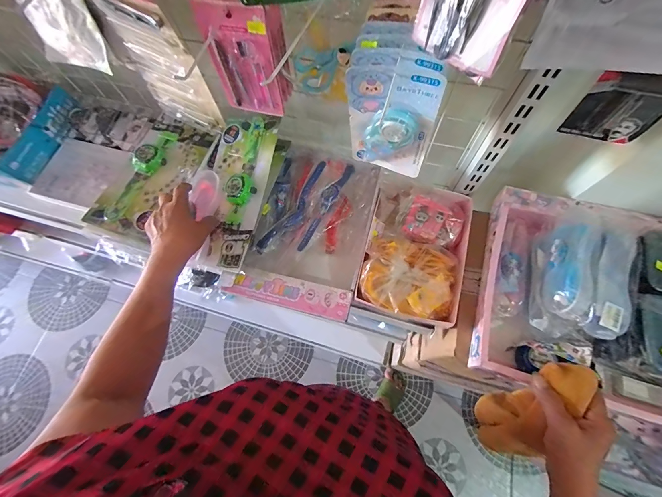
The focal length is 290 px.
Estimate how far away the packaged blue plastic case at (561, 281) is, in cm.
44.2
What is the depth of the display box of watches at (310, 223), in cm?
55.9
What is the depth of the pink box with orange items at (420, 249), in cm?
51.6
